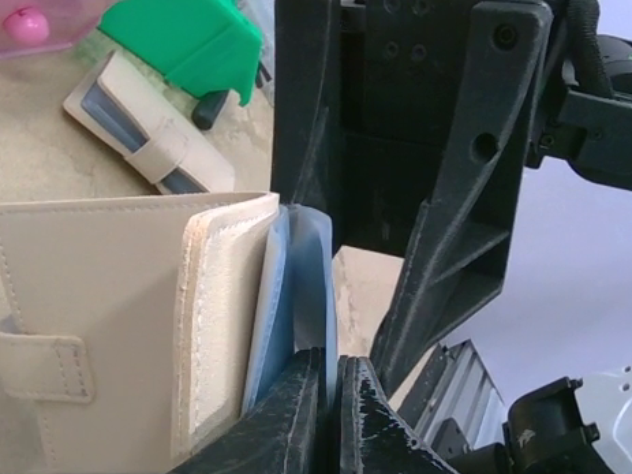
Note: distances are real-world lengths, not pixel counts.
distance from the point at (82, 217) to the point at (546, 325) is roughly 675mm
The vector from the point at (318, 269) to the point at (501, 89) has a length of 89mm.
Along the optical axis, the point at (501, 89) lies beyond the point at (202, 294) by 63mm.
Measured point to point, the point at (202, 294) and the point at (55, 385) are 75mm apart.
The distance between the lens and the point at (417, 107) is 209mm.
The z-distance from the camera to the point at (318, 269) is 131mm.
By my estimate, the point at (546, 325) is 718mm from the camera.
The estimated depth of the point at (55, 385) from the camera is 162mm.
